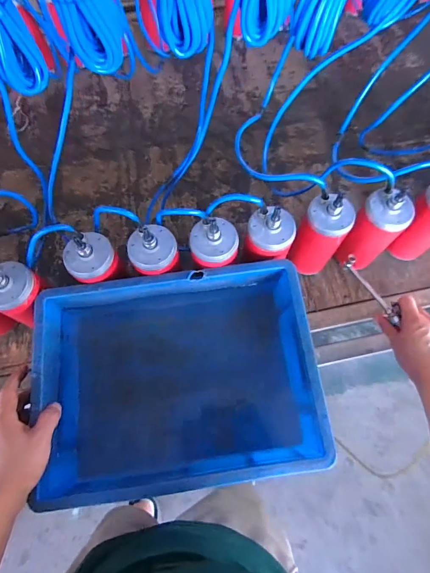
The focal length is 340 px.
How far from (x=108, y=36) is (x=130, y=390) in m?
0.483

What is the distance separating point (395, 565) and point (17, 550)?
1.262 m

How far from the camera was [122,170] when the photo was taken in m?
0.746

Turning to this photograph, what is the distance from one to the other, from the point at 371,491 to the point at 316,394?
1.019 meters

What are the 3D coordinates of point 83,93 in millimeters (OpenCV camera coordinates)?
(-332, -489, 858)

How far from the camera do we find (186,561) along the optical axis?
396mm

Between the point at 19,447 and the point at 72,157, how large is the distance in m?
0.617

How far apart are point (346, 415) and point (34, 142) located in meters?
1.336

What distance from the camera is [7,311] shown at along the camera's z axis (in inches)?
19.49

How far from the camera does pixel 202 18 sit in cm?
40.8

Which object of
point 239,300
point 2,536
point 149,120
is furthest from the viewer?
point 149,120

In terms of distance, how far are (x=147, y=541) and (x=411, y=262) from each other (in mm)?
661

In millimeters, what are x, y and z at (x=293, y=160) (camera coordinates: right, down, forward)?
(176, -282, 759)

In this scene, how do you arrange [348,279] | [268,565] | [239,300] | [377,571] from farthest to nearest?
1. [377,571]
2. [348,279]
3. [239,300]
4. [268,565]

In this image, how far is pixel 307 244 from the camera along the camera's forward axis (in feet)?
2.039

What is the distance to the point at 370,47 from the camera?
82.5 centimetres

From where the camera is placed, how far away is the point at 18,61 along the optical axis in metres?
0.396

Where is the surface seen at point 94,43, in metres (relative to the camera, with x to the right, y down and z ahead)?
(-0.143, -0.289, 0.403)

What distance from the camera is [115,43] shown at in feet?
1.330

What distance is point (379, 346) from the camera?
62.7 centimetres

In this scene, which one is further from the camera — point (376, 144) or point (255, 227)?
point (376, 144)

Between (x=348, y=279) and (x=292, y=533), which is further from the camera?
(x=292, y=533)

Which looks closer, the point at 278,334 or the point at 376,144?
the point at 278,334
